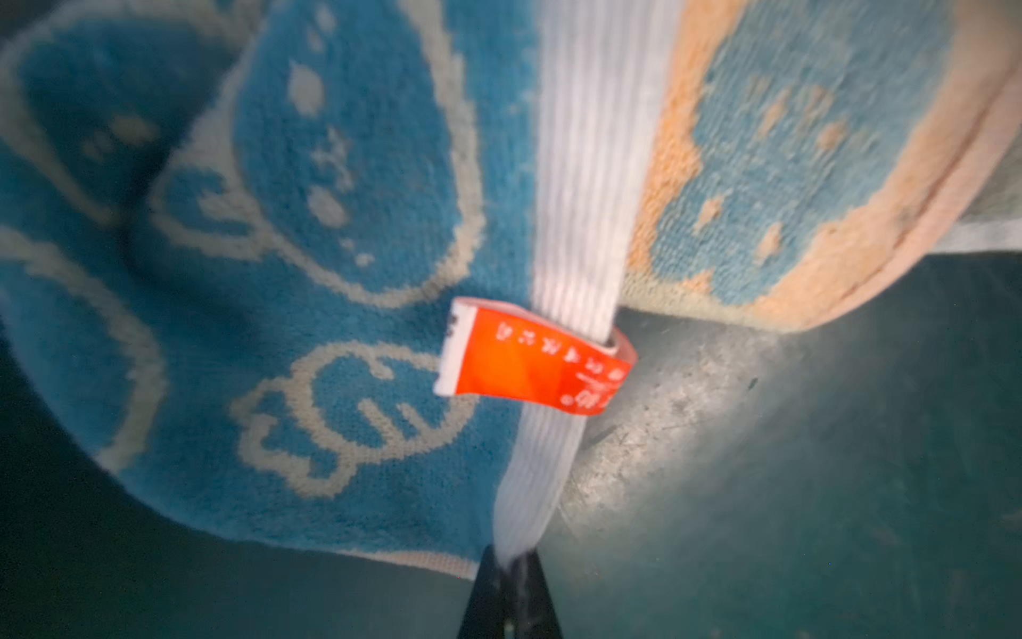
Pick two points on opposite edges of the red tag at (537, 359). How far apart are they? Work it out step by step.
Actual size ≈ 1.9 cm
Edge pixels: (530, 403), (544, 319)
Size in the image = √((544 - 530)² + (403 - 319)²) = 85 px
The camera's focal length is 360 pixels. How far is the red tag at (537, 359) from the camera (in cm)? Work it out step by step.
Distance from the camera = focal length × actual size / size in the image = 360 × 1.9 / 85 = 8.0 cm
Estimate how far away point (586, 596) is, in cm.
12.7
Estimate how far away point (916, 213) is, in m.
0.08
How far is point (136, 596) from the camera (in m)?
0.14
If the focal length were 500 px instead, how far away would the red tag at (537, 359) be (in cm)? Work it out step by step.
Distance from the camera = focal length × actual size / size in the image = 500 × 1.9 / 85 = 11.2 cm
